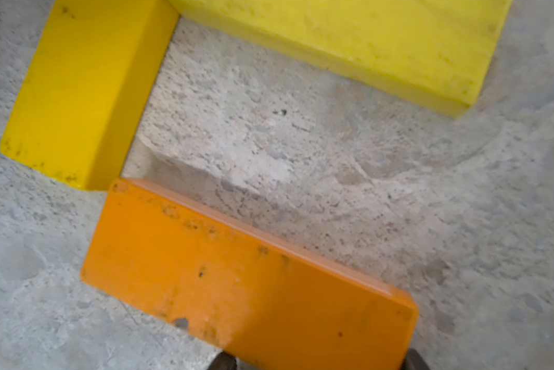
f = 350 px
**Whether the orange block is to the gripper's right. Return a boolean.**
False

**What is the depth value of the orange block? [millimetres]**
Roughly 85mm

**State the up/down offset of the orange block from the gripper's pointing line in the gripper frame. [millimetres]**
24mm up

